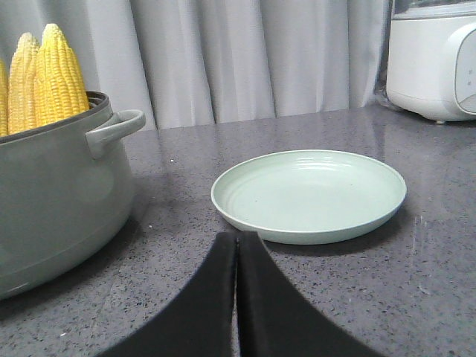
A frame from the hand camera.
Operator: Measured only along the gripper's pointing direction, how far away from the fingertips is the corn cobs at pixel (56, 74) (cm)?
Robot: 28.4 cm
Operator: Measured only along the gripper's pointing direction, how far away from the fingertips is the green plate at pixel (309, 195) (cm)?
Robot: 27.4 cm
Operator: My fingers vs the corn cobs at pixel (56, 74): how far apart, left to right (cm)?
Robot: left: 17.9 cm
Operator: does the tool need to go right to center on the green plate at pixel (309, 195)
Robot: yes
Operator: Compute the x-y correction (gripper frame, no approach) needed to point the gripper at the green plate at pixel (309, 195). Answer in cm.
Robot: right: 8.4 cm, then down: 10.7 cm
